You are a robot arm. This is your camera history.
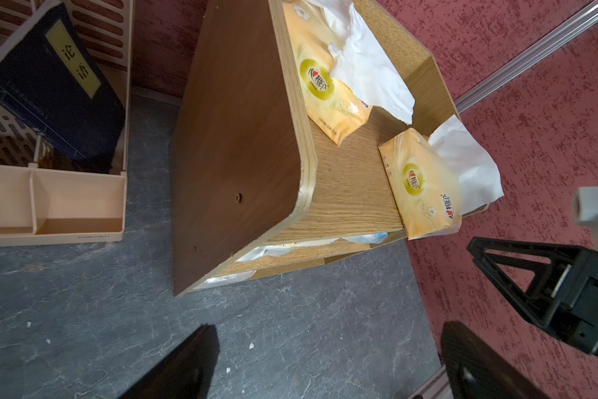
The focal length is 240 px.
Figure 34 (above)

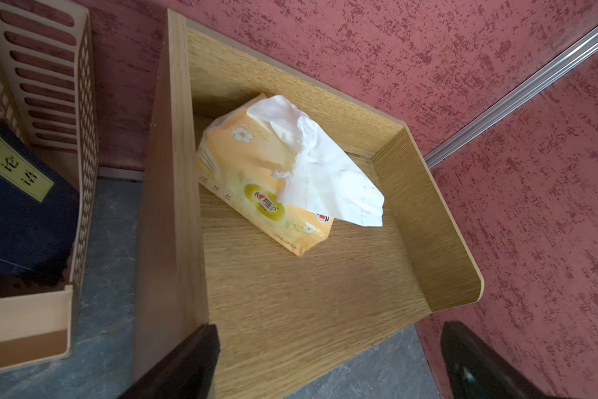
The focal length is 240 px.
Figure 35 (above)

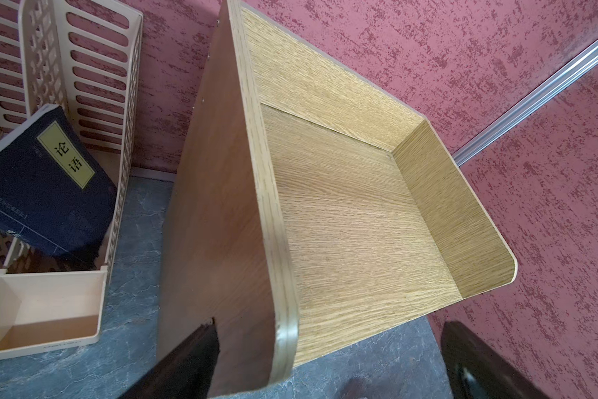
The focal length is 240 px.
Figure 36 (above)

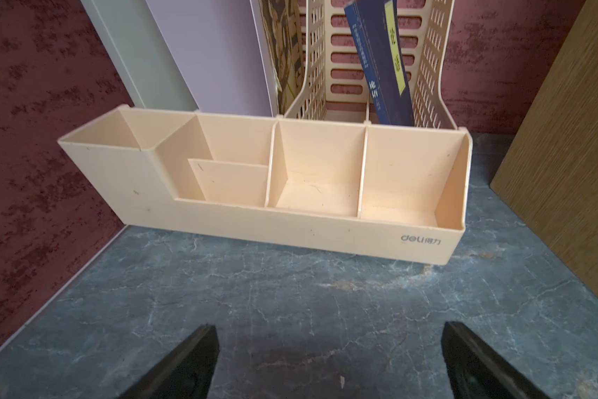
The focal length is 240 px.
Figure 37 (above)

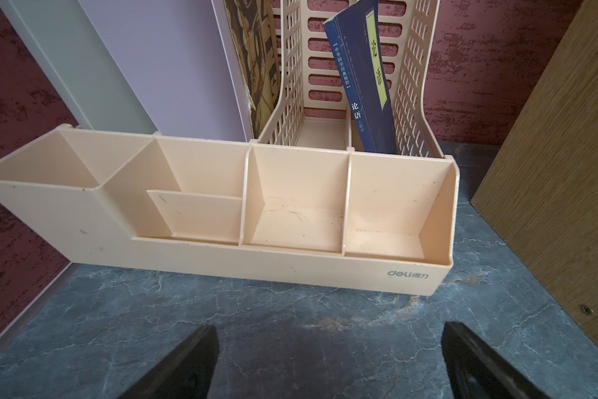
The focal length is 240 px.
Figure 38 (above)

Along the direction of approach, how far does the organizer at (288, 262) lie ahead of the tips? Approximately 3.2 inches.
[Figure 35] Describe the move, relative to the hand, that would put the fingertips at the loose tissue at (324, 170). 0.2 inches left, 0.5 inches up and 5.5 inches forward in the hand's frame.
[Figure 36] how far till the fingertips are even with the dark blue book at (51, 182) Roughly 8.1 inches ahead of the tips.
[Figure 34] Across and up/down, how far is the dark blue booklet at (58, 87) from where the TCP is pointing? The offset is 13.2 inches left and 2.9 inches up.
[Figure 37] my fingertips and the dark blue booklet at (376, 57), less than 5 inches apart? nope
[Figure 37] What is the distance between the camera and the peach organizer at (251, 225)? Its depth is about 8.4 inches.
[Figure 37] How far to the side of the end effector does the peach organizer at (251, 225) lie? 2.8 inches left or so.
